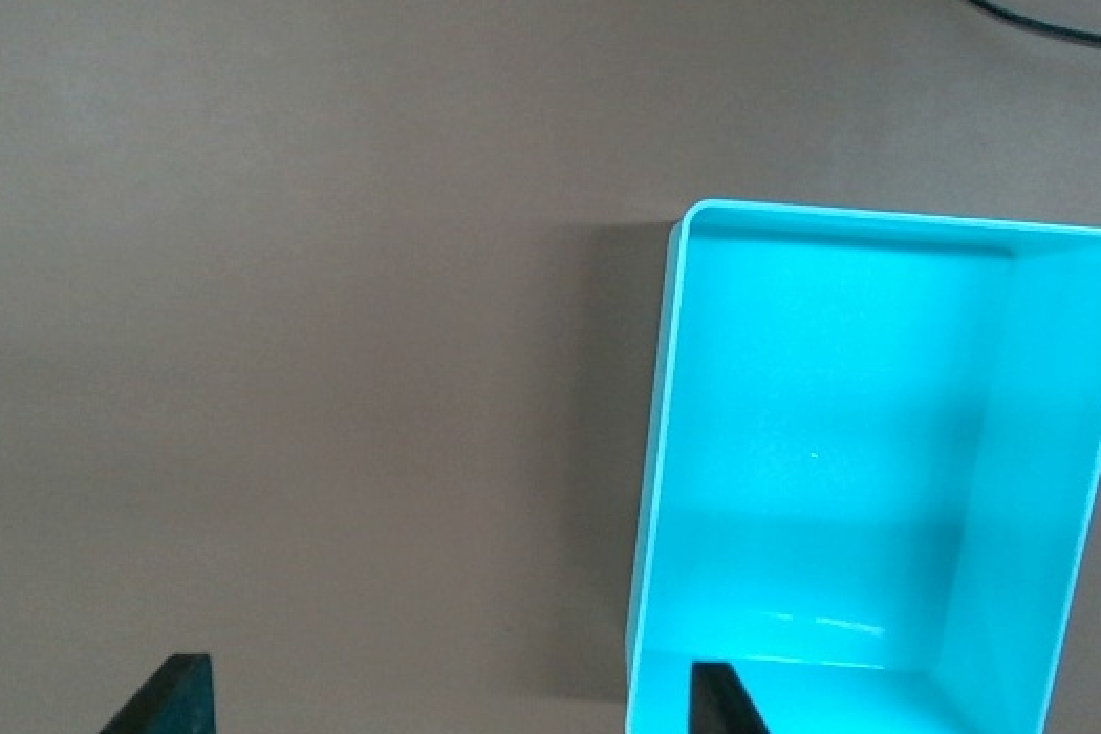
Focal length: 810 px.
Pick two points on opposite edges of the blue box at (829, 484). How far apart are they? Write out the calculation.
True size ≈ 25.0 cm
Edges: (647, 465), (1089, 513)
Size in pixels = √((1089 − 647)² + (513 − 465)²) = 445 px
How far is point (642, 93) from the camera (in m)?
0.505
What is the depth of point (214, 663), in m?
0.585
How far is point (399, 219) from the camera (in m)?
0.524
